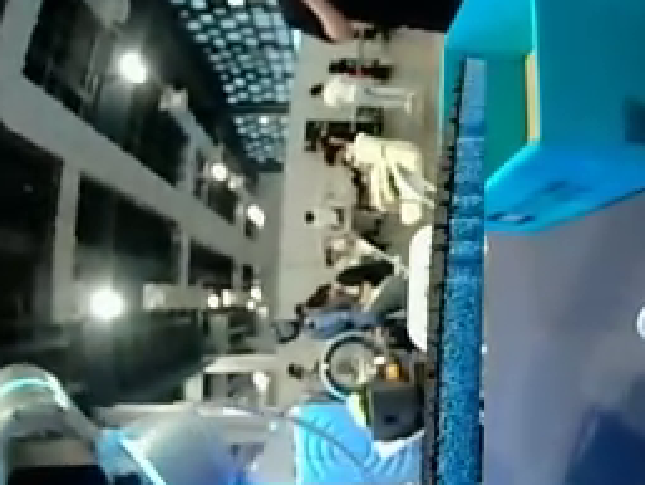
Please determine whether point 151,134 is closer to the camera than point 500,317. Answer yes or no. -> no
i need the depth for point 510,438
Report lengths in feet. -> about 2.5 ft
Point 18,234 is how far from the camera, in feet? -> about 16.5 ft
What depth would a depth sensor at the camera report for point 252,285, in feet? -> about 24.1 ft
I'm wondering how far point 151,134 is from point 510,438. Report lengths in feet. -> about 23.8 ft
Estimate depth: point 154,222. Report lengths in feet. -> about 23.9 ft
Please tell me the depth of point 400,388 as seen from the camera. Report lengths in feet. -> about 8.7 ft
